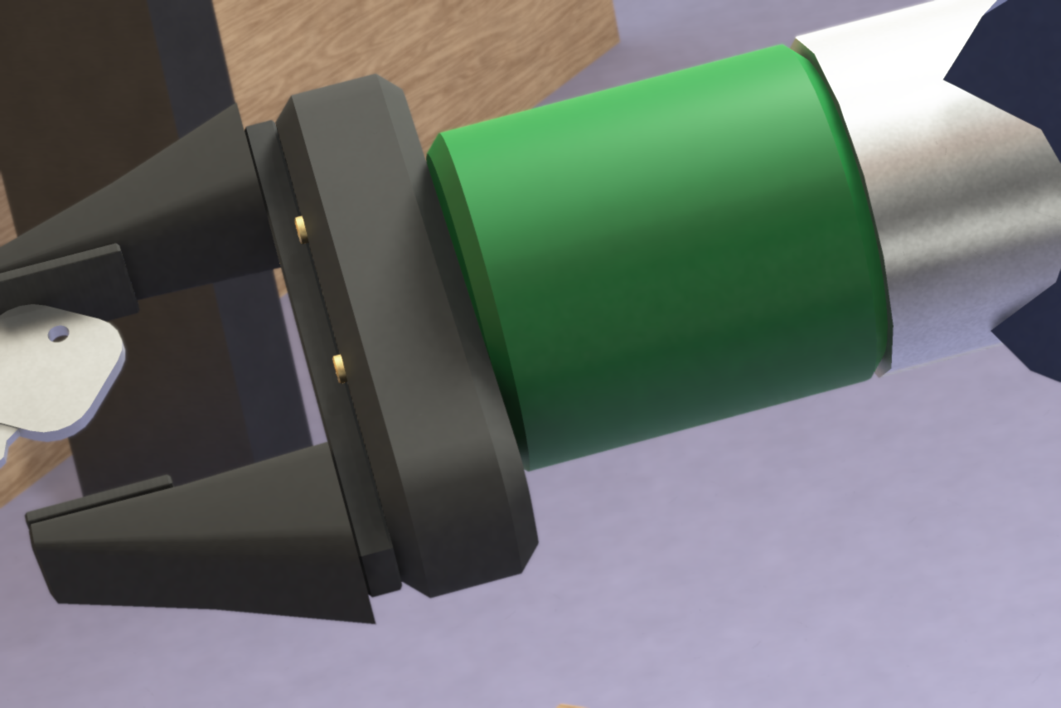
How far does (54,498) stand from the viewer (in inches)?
142.24

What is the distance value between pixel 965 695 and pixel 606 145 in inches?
85.72

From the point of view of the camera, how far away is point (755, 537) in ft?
10.095

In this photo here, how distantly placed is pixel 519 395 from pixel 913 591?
2394 millimetres

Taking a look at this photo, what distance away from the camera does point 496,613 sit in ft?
9.904

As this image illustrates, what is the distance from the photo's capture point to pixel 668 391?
526 mm

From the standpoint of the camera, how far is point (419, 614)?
3053 millimetres

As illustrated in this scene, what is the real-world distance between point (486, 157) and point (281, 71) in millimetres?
3793

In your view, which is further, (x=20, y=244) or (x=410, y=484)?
(x=20, y=244)

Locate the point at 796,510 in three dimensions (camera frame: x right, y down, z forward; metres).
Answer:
(0.276, 0.162, 3.126)

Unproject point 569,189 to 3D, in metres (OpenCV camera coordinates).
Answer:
(0.007, -0.028, 0.518)

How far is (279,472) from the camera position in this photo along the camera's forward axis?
0.510 m

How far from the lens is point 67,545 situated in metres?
0.509

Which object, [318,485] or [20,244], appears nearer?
[318,485]

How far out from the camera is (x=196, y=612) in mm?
3176

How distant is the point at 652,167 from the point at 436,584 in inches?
3.17

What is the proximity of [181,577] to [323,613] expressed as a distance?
0.97 inches

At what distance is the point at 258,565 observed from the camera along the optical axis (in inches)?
19.86

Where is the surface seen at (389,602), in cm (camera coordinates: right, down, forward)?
(-14.5, 25.5, 310.0)

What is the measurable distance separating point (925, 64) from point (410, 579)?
126 millimetres
